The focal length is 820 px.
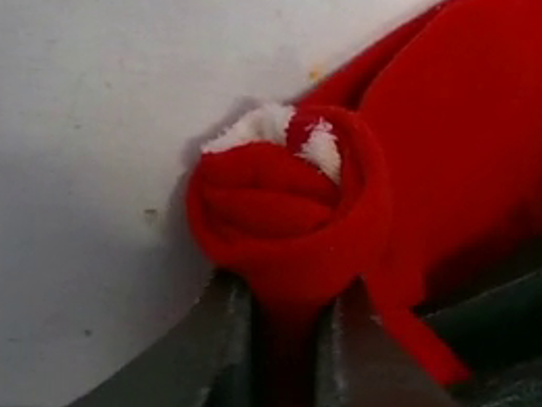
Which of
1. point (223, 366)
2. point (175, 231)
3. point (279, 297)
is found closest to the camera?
point (223, 366)

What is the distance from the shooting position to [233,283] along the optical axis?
12.7 cm

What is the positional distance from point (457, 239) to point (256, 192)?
6.4 cm

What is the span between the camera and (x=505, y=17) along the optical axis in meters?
0.180

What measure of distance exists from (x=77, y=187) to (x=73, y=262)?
13mm

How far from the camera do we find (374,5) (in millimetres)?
167

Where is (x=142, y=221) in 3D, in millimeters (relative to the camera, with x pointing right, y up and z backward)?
(-23, -3, -147)

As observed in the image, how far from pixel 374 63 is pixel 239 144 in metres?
0.039

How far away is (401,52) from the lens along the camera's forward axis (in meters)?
0.165

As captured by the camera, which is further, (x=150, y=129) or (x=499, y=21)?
(x=499, y=21)

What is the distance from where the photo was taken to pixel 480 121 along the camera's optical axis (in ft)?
0.594

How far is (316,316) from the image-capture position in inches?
4.37

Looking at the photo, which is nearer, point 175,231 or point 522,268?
point 175,231

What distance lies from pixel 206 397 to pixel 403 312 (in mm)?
90

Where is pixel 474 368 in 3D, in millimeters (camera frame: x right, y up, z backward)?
(45, -36, -177)

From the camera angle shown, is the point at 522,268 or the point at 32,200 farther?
the point at 522,268

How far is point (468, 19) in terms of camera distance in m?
0.174

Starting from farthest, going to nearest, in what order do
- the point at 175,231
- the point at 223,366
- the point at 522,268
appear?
1. the point at 522,268
2. the point at 175,231
3. the point at 223,366

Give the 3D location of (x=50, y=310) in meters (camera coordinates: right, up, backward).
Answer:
(-0.037, -0.018, -0.141)

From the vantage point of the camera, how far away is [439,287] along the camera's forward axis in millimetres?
182

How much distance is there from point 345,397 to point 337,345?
17 mm

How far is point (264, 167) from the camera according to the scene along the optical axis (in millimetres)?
142
